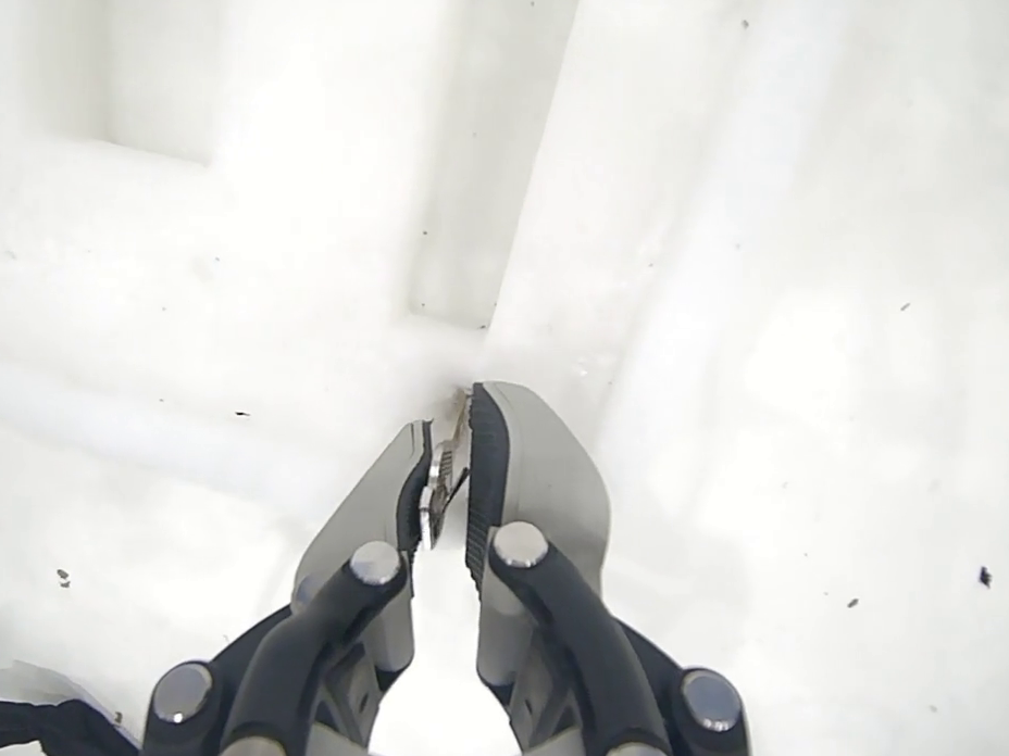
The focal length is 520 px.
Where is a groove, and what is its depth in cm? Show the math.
Location: (453, 227)
Endpoints: (451, 81), (550, 103)
Apparent size = sqrt((550 - 451)**2 + (103 - 81)**2) = 101 px
Actual size ~ 2.3 cm
Depth = focal length * actual size / apparent size = 520 * 2.3 / 101 = 11.8 cm
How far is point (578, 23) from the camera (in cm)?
10.5
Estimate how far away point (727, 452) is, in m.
0.159
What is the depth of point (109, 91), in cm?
12.4
